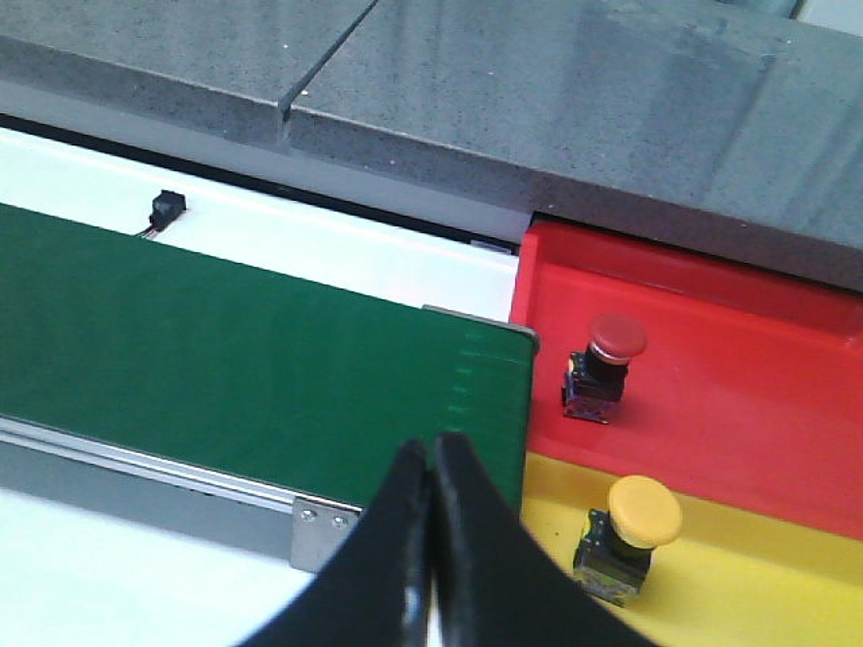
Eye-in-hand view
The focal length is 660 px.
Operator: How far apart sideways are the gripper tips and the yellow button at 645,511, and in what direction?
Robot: Right: 106 mm.
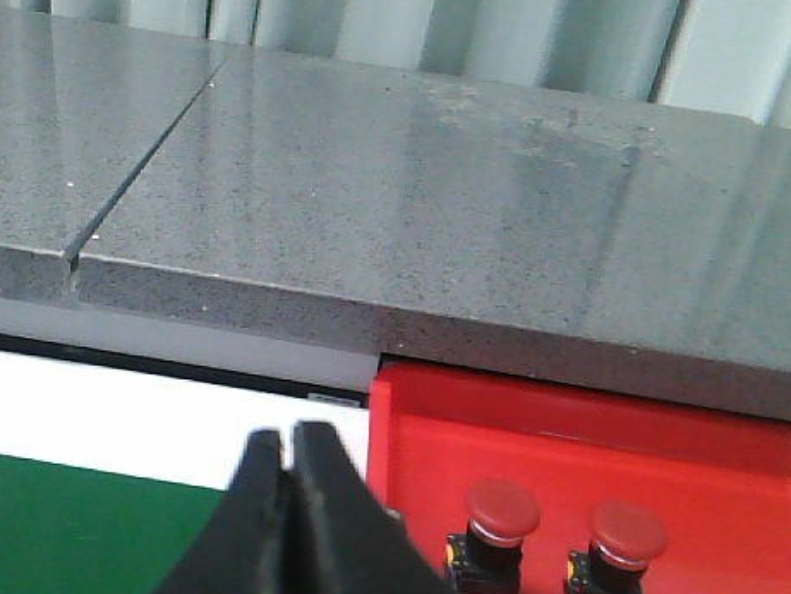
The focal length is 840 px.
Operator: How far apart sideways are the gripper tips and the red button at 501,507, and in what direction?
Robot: Right: 108 mm.
